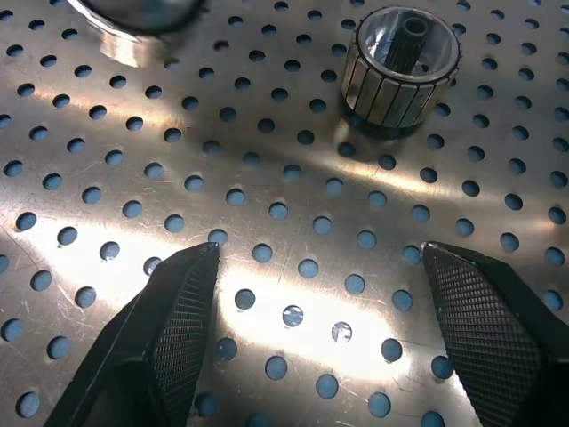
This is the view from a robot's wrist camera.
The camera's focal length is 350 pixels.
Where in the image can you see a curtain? I don't see any curtain in this image.
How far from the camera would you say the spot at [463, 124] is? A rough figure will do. 14 cm
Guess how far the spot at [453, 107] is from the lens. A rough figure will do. 14 cm
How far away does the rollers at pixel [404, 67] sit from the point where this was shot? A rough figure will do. 12 cm
